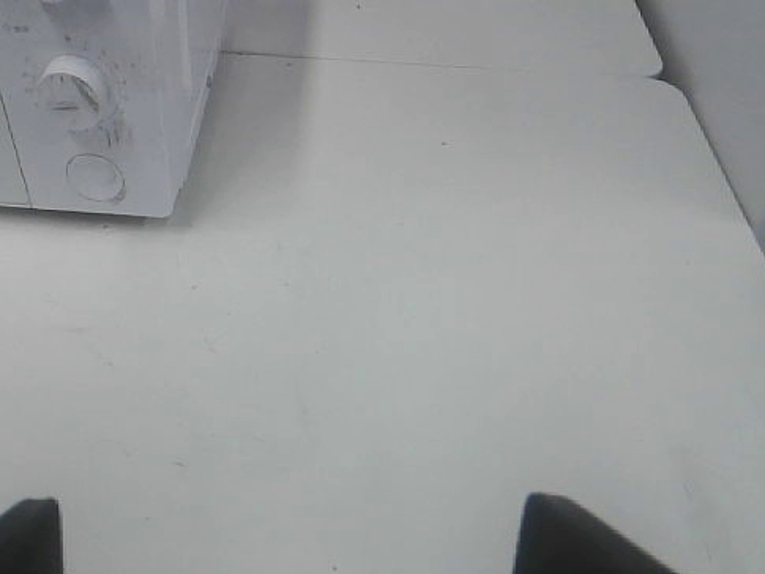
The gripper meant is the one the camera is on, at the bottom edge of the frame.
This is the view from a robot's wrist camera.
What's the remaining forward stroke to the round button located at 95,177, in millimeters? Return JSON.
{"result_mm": 405}
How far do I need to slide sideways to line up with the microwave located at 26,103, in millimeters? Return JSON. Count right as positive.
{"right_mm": -145}
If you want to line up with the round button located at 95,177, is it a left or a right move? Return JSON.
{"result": "left"}
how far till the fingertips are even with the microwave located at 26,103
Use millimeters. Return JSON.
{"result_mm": 384}
